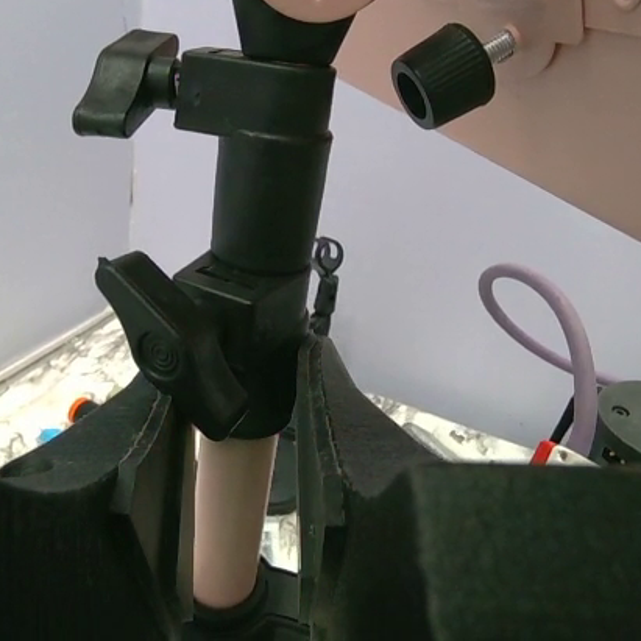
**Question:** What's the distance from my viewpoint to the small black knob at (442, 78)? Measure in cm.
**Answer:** About 12.3 centimetres

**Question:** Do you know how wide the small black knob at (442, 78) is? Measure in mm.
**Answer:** About 20 millimetres

